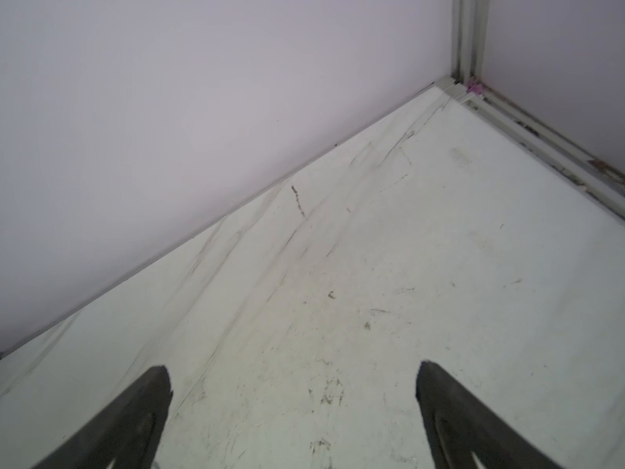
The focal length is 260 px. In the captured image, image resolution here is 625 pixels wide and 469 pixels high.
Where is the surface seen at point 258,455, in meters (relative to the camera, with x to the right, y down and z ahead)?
(-0.062, 0.229, 0.294)

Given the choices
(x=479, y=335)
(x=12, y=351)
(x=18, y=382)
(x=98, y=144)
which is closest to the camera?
(x=479, y=335)

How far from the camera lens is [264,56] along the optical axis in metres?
0.34

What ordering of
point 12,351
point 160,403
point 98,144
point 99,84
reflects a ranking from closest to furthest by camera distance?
point 160,403 < point 99,84 < point 98,144 < point 12,351

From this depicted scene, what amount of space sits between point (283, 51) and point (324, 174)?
0.18m

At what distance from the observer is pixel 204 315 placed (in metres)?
0.41

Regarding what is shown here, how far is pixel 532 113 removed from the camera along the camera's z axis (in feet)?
1.22

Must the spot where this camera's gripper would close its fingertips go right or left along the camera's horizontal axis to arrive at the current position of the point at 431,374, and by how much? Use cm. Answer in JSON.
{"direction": "right", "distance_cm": 4.8}

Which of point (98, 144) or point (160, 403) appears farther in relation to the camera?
point (98, 144)

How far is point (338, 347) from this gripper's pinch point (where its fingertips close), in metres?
0.23

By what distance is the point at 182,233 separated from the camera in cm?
51.2

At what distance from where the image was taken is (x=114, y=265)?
51.6 centimetres

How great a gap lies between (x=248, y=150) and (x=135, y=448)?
41.0cm

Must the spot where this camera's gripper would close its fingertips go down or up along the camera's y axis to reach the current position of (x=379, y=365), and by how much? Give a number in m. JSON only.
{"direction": "down", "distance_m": 0.082}

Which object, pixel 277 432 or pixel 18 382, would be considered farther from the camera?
pixel 18 382

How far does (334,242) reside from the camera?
0.38 metres

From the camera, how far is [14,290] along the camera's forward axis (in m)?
0.48

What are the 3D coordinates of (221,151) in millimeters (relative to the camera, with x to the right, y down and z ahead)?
(-151, -127, 416)

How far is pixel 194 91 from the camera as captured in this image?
34.0 cm

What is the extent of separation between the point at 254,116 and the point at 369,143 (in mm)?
189

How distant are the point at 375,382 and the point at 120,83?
1.452 ft

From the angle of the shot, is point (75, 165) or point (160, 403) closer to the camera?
point (160, 403)

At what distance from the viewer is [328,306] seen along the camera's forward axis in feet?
1.12

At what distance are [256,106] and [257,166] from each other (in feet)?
0.33

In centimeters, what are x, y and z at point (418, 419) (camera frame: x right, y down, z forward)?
(9.8, 16.3, 26.2)

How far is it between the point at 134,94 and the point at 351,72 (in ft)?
1.00

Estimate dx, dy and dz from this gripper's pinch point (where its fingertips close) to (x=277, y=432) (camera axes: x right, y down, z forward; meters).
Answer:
(-0.031, 0.158, 0.202)
